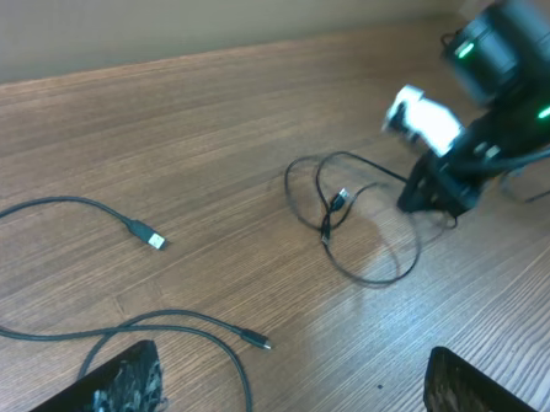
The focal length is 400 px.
For alignment with the small plug at pixel [140, 229], the direction of travel is left.
The along-axis distance from the fingertips to the small plug at pixel [140, 229] works out to 0.279 meters.
